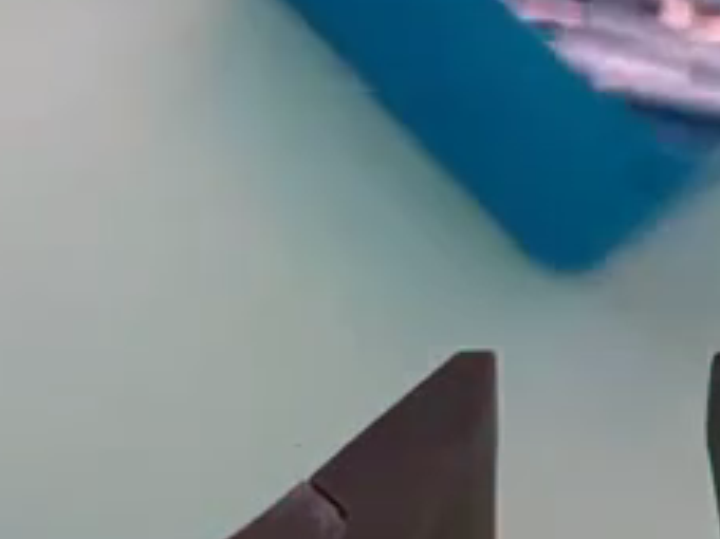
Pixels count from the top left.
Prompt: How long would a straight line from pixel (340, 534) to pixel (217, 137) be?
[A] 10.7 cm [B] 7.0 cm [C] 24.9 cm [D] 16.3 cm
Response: [C]

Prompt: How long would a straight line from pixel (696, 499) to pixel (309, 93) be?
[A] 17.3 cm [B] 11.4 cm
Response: [A]

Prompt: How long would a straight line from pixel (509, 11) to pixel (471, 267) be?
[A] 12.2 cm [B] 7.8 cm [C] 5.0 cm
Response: [B]

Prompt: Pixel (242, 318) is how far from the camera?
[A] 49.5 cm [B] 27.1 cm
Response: [B]

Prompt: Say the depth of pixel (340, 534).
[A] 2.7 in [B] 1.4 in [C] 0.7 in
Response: [A]

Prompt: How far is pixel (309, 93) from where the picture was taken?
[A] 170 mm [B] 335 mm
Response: [B]

